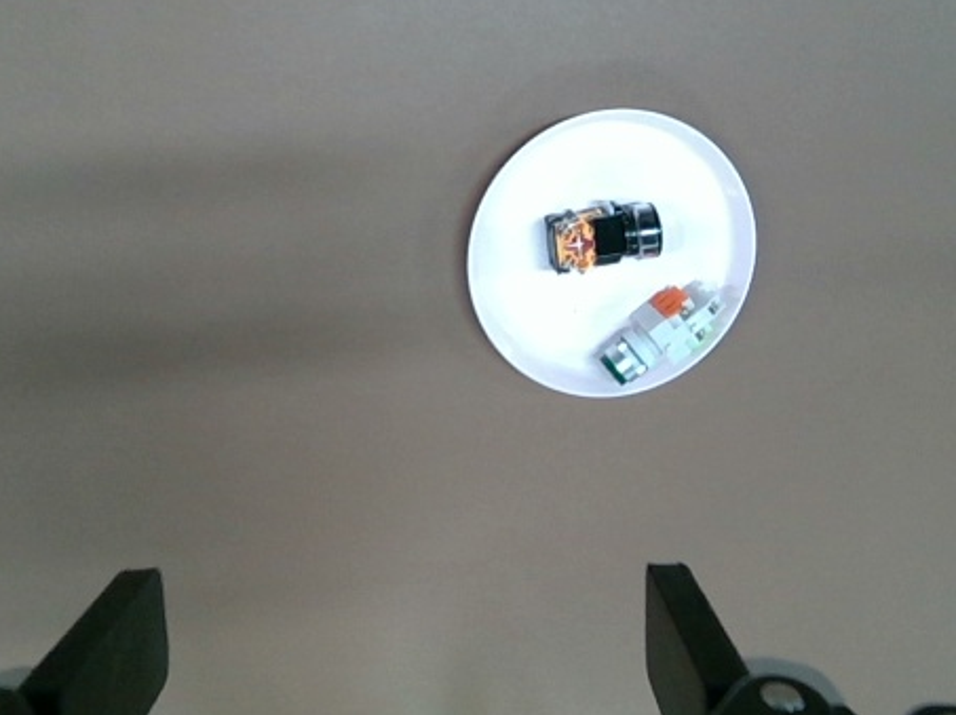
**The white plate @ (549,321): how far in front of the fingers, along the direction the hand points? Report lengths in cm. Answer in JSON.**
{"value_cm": 36.9}

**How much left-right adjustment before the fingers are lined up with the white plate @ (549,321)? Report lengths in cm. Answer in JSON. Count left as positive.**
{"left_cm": -7.4}

